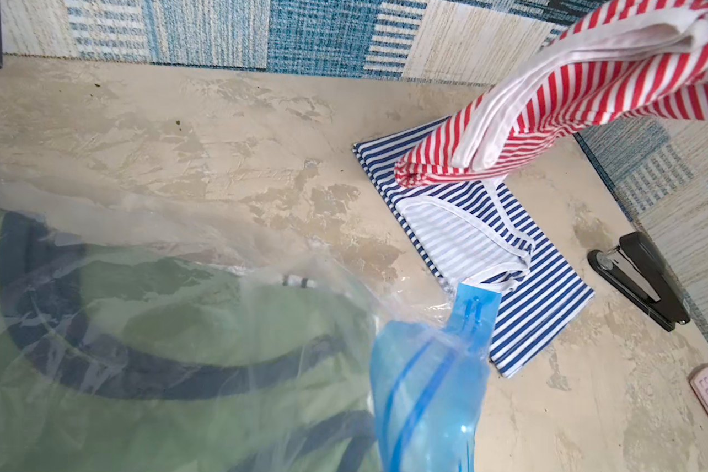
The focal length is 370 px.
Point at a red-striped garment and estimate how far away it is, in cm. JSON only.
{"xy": [685, 86], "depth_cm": 23.4}
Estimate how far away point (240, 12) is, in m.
0.412
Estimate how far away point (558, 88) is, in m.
0.250
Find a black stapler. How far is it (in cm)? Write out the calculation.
Location: (630, 266)
Endpoints: (616, 247), (674, 322)
Size in pixels = √((674 − 616)² + (322 − 247)²) = 95 px
Physical size ≈ 13.0 cm
Depth = focal length × physical size ÷ size in pixels = 370 × 13.0 ÷ 95 = 50.6 cm
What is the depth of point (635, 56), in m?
0.228
